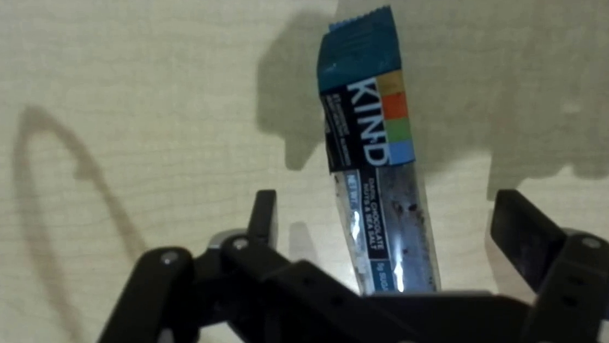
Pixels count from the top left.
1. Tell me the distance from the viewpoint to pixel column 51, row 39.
Around 20.5 cm
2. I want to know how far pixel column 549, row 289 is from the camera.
Around 8.8 cm
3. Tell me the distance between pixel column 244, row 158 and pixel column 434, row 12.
Around 10.9 cm
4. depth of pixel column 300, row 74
Around 18.5 cm
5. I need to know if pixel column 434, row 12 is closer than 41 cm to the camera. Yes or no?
Yes
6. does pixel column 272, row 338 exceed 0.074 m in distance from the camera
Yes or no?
Yes
